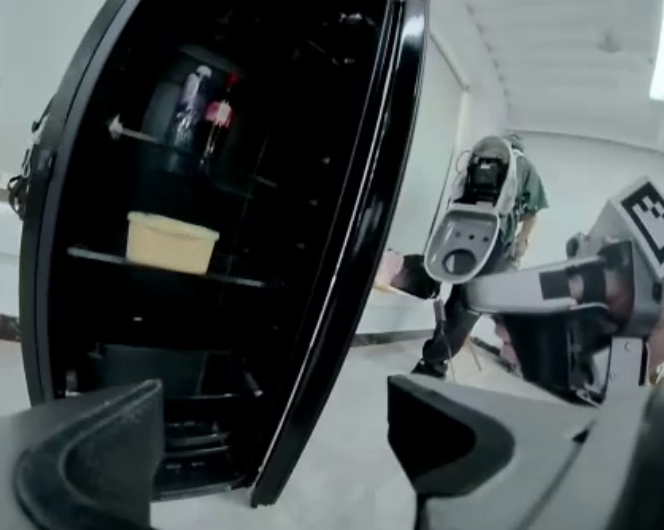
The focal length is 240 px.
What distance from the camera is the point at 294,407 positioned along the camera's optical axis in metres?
0.346

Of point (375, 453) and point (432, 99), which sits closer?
point (375, 453)

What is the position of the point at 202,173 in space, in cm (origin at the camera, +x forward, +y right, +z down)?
(43.3, -26.3, -19.5)

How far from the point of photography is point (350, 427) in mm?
746

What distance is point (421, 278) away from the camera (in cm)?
185.7

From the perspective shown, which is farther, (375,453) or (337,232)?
(375,453)

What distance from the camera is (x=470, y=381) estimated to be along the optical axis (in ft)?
5.106

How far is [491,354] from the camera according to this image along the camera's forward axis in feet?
8.303

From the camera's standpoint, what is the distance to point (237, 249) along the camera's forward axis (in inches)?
20.46

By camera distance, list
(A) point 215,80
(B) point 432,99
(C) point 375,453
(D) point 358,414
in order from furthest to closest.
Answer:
(B) point 432,99 > (D) point 358,414 > (C) point 375,453 > (A) point 215,80

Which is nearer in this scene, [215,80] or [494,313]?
[494,313]

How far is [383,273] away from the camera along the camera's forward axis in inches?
65.05

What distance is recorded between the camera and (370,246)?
33.0 centimetres

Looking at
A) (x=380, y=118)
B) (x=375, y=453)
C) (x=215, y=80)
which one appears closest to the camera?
(x=380, y=118)

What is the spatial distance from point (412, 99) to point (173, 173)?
1.460 feet

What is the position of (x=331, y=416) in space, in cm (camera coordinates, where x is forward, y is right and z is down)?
(76.8, 1.4, 53.3)

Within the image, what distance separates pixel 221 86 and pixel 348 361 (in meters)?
1.279

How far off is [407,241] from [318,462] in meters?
1.807

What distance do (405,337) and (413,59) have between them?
6.367ft

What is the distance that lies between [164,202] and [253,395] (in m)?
0.422

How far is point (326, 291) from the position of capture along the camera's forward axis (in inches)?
13.29

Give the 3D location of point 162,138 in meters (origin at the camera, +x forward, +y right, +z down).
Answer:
(0.372, -0.329, -0.262)

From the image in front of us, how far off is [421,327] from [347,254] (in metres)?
2.049
